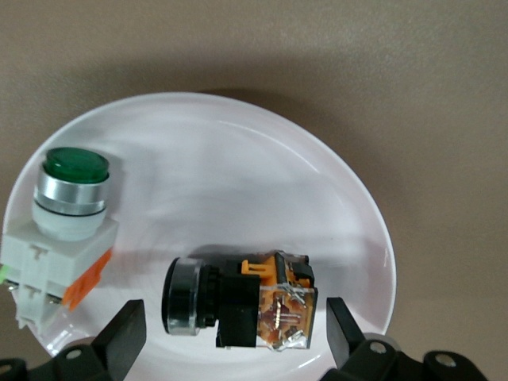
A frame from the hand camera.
Input: Is the green switch at (67, 215) positioned to the left or right of the gripper in this frame? If something is missing from the image, reply "can't see it".
Output: Left
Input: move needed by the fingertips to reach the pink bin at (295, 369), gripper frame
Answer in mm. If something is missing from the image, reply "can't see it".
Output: can't see it
